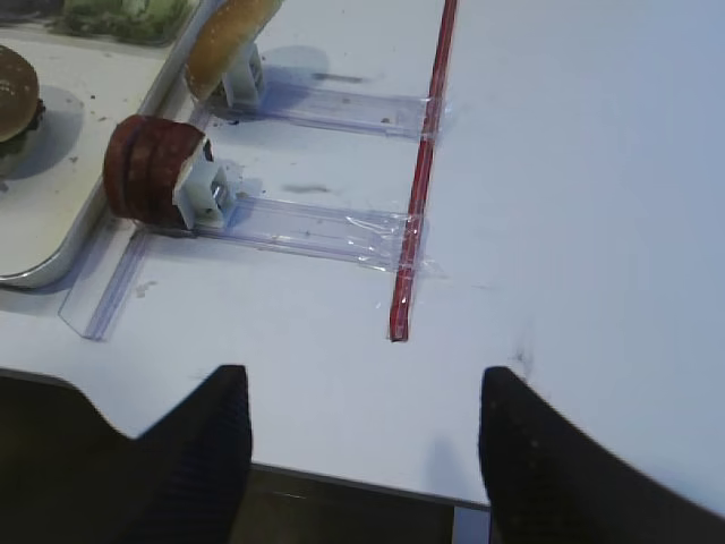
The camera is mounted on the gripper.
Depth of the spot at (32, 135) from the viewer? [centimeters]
Approximately 37.5 centimeters.
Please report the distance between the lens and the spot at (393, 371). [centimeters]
30.2 centimeters from the camera.
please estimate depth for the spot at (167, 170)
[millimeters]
It's about 309 millimeters away.
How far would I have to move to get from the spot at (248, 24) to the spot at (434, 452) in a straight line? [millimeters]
It comes to 270 millimeters.
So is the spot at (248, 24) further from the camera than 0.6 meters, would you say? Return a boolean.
false
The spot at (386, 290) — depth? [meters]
0.329 meters.
